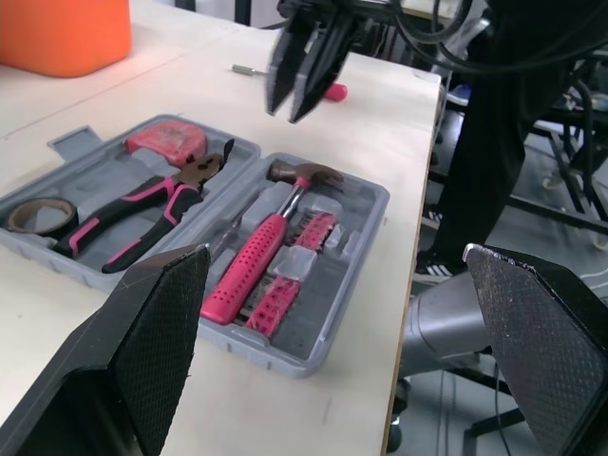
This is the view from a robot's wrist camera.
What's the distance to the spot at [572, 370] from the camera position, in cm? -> 6.3
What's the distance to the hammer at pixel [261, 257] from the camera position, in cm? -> 25.4
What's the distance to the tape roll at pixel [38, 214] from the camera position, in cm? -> 26.4
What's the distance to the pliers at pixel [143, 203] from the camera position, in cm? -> 28.3
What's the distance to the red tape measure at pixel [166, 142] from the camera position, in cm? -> 33.9
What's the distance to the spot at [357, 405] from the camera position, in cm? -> 20.7
